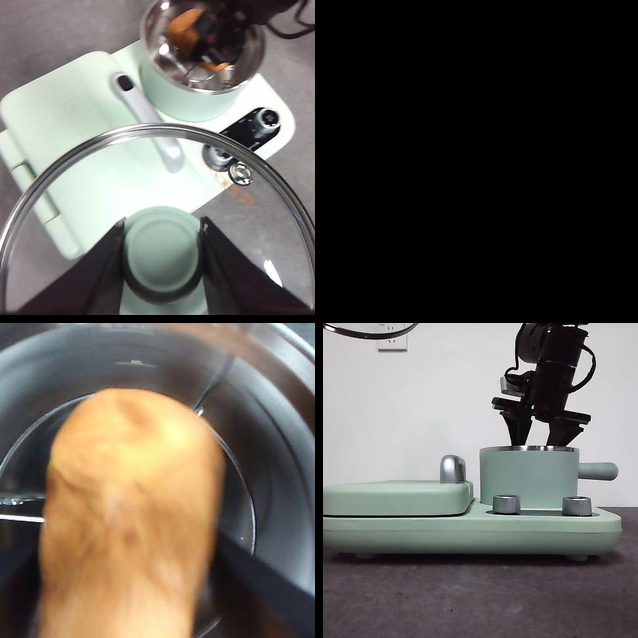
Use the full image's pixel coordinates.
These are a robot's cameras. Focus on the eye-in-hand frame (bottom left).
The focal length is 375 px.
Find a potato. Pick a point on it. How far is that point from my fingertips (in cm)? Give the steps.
Where the fingertips would meet: at (126, 539), depth ≈ 12.3 cm
Potato: at (129, 517), depth ≈ 8.6 cm
Forward = object depth - fingertip depth = 8.6 - 12.3 = -3.7 cm
Right of the fingertips ≈ 0.0 cm
Down from the fingertips ≈ -1.4 cm
Total distance = √(forward² + right² + down²) = √((-3.7)² + 0.0² + (-1.4)²) = 4.0 cm
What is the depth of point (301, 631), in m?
0.068
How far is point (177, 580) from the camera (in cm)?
8.6
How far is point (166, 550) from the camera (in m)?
0.086
